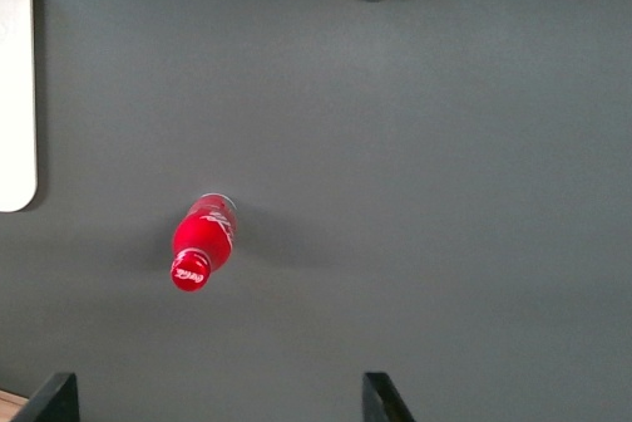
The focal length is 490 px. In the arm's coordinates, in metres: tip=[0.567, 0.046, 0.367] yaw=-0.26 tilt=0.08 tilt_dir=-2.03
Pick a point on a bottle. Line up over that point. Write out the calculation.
Bottle: pixel (205, 234)
Spot straight below the gripper: (242, 195)
Gap right in the picture ~ -0.028 m
Gap up in the picture ~ -0.012 m
Picture right, in the arm's axes = (cos(yaw), sin(yaw)) = (cos(-0.26), sin(-0.26)) = (0.966, -0.257)
Picture up, in the arm's axes = (-sin(yaw), cos(yaw)) = (0.257, 0.966)
Move = gap right * picture right + gap up * picture up = -0.028 * (0.966, -0.257) + (-0.012) * (0.257, 0.966) = (-0.030, -0.004) m
Target = tip + move = (0.567, 0.046) + (-0.030, -0.004) = (0.537, 0.042) m
Length of the move = sqrt((-0.030)**2 + (-0.004)**2) = 0.030 m
Lined up already (within 0.02 m)? 0.030 >= 0.02, so no
